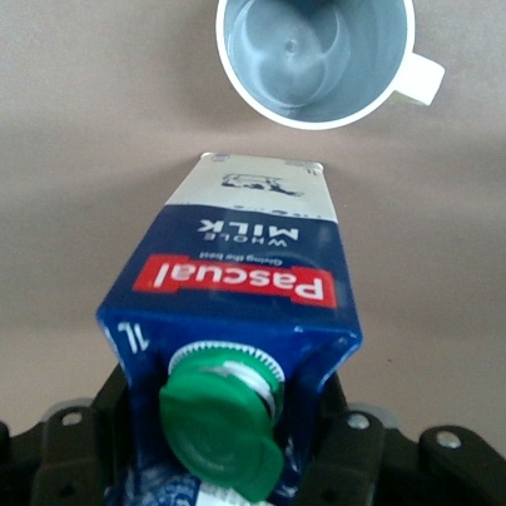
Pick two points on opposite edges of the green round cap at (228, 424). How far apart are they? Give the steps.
Real size ≈ 2.7 cm
Edge pixels: (161, 426), (273, 423)
Size in the image = √((273 − 161)² + (426 − 423)²) = 112 px
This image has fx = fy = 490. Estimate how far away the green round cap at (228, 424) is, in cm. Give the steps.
Distance = focal length × real size ÷ size in the image = 490 × 2.7 ÷ 112 = 11.8 cm
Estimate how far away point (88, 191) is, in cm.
30.8
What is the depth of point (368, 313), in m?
0.336
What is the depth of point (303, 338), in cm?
11.4
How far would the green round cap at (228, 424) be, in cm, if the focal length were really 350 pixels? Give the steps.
Distance = focal length × real size ÷ size in the image = 350 × 2.7 ÷ 112 = 8.4 cm
